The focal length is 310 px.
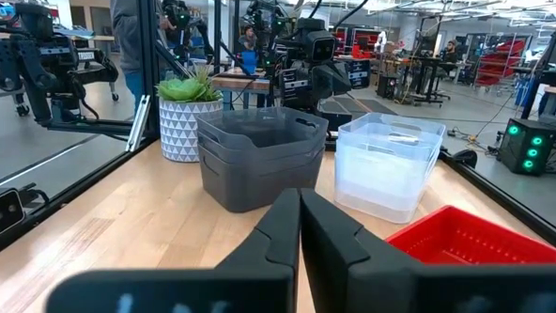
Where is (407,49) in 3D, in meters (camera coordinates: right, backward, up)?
(2.083, -4.948, 1.729)

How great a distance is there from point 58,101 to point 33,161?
2546 millimetres

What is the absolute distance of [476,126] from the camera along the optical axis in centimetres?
437.7

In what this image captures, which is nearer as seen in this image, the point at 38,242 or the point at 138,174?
the point at 38,242

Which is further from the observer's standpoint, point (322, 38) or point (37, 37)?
point (37, 37)

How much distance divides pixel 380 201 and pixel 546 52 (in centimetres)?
413.1

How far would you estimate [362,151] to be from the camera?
46.4cm

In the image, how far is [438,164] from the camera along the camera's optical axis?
71.8 centimetres

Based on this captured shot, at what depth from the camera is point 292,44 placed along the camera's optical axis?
62.0 cm

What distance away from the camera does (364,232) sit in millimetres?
74

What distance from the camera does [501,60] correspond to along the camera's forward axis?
4578 millimetres

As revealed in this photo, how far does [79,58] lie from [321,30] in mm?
677

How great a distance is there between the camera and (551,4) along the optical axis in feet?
13.202

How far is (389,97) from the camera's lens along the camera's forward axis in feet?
17.556

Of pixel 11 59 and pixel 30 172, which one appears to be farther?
pixel 30 172

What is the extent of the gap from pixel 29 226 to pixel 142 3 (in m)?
0.516

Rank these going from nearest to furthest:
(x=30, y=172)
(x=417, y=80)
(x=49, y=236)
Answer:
(x=49, y=236) → (x=30, y=172) → (x=417, y=80)

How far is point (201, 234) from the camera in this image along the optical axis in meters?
0.418

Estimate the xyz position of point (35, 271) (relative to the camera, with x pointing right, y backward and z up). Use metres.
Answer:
(-0.269, -0.334, -0.127)

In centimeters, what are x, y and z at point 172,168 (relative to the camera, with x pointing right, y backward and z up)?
(-21.3, -61.6, -2.4)

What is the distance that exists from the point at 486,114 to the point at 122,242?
564.2 centimetres

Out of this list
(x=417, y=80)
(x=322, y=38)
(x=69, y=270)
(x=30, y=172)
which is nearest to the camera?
(x=69, y=270)

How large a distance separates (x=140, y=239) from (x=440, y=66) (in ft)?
18.076
